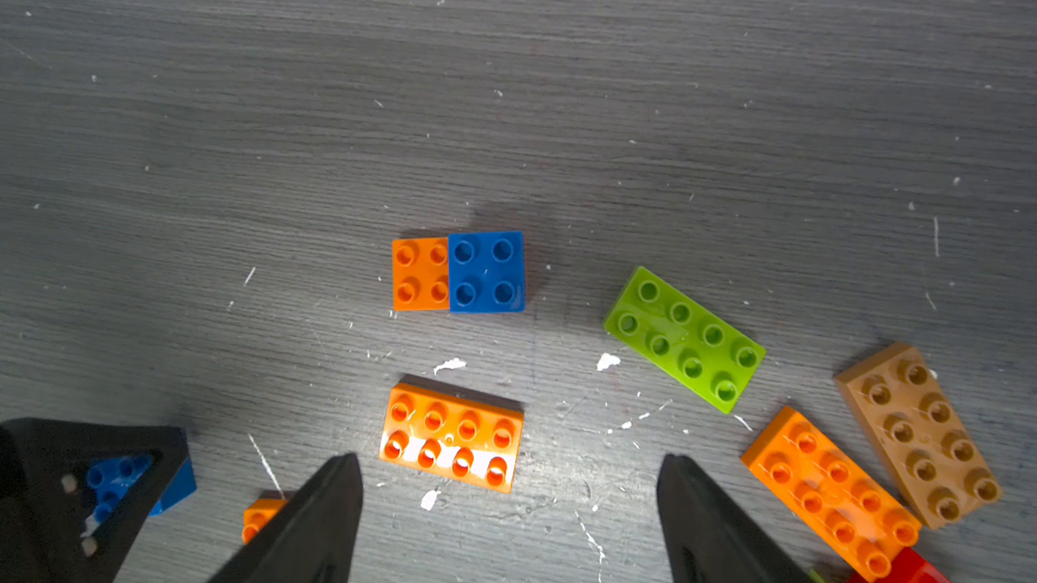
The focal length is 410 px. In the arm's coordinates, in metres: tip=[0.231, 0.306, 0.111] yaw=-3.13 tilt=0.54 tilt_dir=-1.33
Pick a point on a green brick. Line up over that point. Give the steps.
Green brick: pixel (658, 321)
Where the gripper would land: (553, 370)
Gap right in the image: about 0.046 m
Gap up in the image: about 0.023 m
Image right, in the arm's axes = (cos(yaw), sin(yaw)) = (cos(-3.13), sin(-3.13)) = (-1.000, -0.012)
Image up, in the arm's axes = (-sin(yaw), cos(yaw)) = (0.012, -1.000)
Move = gap right * image right + gap up * image up = 0.046 * (-1.000, -0.012) + 0.023 * (0.012, -1.000) = (-0.046, -0.024) m
Target = tip + move = (0.231, 0.306) + (-0.046, -0.024) = (0.185, 0.282) m
Distance to move = sqrt((-0.046)^2 + (-0.024)^2) = 0.052 m
Lined up already (within 0.02 m)? 0.052 >= 0.02, so no
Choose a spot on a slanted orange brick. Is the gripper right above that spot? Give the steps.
Slanted orange brick: pixel (792, 458)
Where the gripper would land: (553, 370)
Gap right in the image: about 0.101 m
Gap up in the image: about -0.028 m
Image right, in the arm's axes = (cos(yaw), sin(yaw)) = (cos(-3.13), sin(-3.13)) = (-1.000, -0.012)
Image up, in the arm's axes = (-sin(yaw), cos(yaw)) = (0.012, -1.000)
Move = gap right * image right + gap up * image up = 0.101 * (-1.000, -0.012) + (-0.028) * (0.012, -1.000) = (-0.101, 0.027) m
Target = tip + move = (0.231, 0.306) + (-0.101, 0.027) = (0.130, 0.333) m
Distance to move = sqrt((-0.101)^2 + 0.027^2) = 0.105 m
Lined up (within 0.02 m)? 0.105 >= 0.02, so no
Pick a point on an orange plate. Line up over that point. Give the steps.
Orange plate: pixel (418, 255)
Where the gripper would land: (553, 370)
Gap right in the image: about -0.061 m
Gap up in the image: about 0.051 m
Image right, in the arm's axes = (cos(yaw), sin(yaw)) = (cos(-3.13), sin(-3.13)) = (-1.000, -0.012)
Image up, in the arm's axes = (-sin(yaw), cos(yaw)) = (0.012, -1.000)
Move = gap right * image right + gap up * image up = -0.061 * (-1.000, -0.012) + 0.051 * (0.012, -1.000) = (0.062, -0.050) m
Target = tip + move = (0.231, 0.306) + (0.062, -0.050) = (0.293, 0.256) m
Distance to move = sqrt(0.062^2 + (-0.050)^2) = 0.080 m
Lined up already (within 0.02 m)? 0.080 >= 0.02, so no
